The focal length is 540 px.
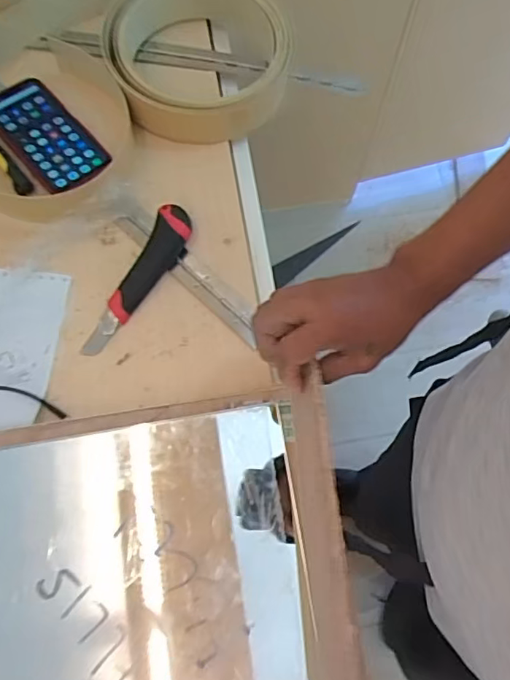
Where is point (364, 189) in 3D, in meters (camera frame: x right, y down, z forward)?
(0.304, -0.419, 1.489)

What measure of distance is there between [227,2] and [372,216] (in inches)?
34.70

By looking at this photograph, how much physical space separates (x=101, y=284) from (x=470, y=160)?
4.244 feet

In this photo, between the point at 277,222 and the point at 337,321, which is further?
the point at 277,222

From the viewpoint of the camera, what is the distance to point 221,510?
0.473 meters

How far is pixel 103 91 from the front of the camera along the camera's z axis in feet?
2.136

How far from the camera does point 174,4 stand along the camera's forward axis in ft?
2.174

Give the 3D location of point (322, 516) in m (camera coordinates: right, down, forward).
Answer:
(0.048, 0.125, 0.384)

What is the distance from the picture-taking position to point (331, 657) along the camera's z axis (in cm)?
34.8

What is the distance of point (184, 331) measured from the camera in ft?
1.826

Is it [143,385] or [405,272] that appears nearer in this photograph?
[405,272]

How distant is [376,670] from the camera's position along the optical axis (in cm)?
114.6

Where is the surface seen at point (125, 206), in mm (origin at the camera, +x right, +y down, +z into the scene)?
(-140, -144, 591)

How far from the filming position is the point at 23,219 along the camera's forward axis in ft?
1.915

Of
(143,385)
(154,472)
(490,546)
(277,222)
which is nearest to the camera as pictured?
(490,546)

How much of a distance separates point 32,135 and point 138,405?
333mm

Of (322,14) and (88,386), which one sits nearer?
(88,386)

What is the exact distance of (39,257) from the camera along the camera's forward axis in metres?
0.584

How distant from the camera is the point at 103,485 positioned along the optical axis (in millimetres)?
483

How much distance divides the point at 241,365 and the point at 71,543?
21.9 centimetres

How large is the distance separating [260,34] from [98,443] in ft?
1.815

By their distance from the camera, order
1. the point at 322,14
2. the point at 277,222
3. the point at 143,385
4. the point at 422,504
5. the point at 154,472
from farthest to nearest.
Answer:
the point at 277,222 → the point at 322,14 → the point at 143,385 → the point at 154,472 → the point at 422,504

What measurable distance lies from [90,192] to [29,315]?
0.142 meters
